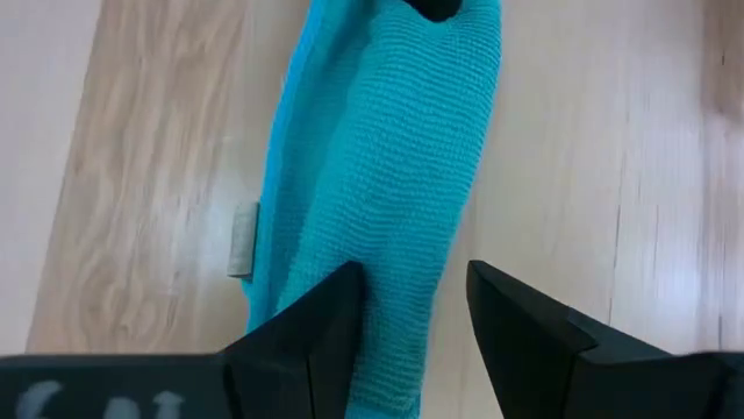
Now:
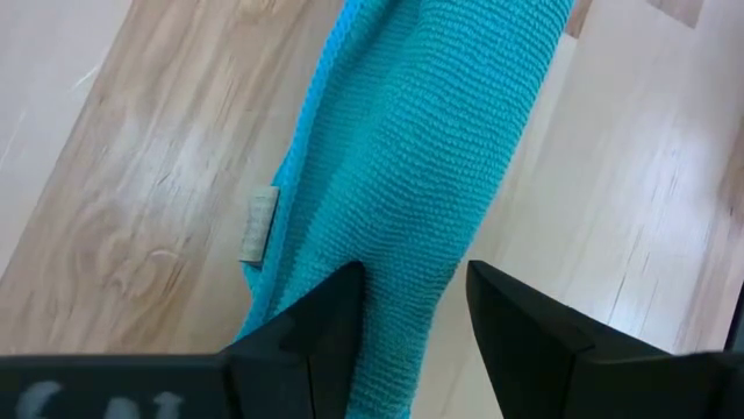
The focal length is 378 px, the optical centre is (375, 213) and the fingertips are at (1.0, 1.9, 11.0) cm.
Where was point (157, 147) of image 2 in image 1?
[133, 195]
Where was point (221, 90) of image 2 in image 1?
[176, 132]
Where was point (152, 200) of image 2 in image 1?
[139, 247]
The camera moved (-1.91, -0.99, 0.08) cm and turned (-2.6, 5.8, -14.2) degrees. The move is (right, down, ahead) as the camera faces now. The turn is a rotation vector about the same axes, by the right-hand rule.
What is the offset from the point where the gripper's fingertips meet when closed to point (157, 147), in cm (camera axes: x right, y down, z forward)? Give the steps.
In image 1: (133, 195)
Lens distortion: small
Without the rotation = (133, 195) rotated by (2.6, -5.8, 14.2) degrees = (89, 107)
Shift in x = 89 - 157 = -68 px
Pixels from centre = 89 - 375 = -286 px
Depth = (focal length × move right - pixels from centre × move ahead) / shift = (378 × (-1.91) - (-286) × 0.08) / (-68) = (-721.98 - (-22.88)) / (-68) = -699.1 / (-68) = 10.3 cm
Right of the camera = (x - centre x) × depth / focal length = (157 - 375) × 10.3 / 378 = -5.9 cm
Down from the camera = (y - centre y) × depth / focal length = (147 - 213) × 10.3 / 378 = -1.8 cm
Offset = (right, down, depth) - fingertips = (-5.9, -1.8, 10.3) - (1.0, 1.9, 11.0) = (-6.9, -3.7, -0.7) cm
Would the fingertips close on that exact spot? no
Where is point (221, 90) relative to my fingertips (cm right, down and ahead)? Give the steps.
In image 1: (176, 132)
Lens distortion: small
Without the rotation = (176, 132) rotated by (2.6, -5.8, 14.2) degrees = (152, 54)
Shift in x = 152 - 221 = -69 px
Pixels from centre = 152 - 375 = -223 px
Depth = (focal length × move right - pixels from centre × move ahead) / shift = (378 × (-1.91) - (-223) × 0.08) / (-69) = (-721.98 - (-17.84)) / (-69) = -704.14 / (-69) = 10.2 cm
Right of the camera = (x - centre x) × depth / focal length = (221 - 375) × 10.2 / 378 = -4.2 cm
Down from the camera = (y - centre y) × depth / focal length = (90 - 213) × 10.2 / 378 = -3.3 cm
Offset = (right, down, depth) - fingertips = (-4.2, -3.3, 10.2) - (1.0, 1.9, 11.0) = (-5.2, -5.2, -0.8) cm
Would the fingertips close on that exact spot? no
